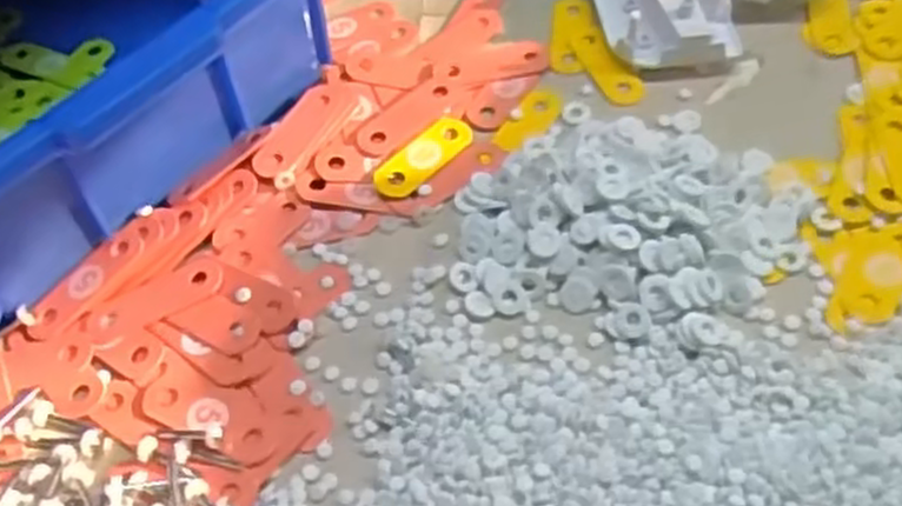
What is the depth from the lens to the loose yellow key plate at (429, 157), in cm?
48.9
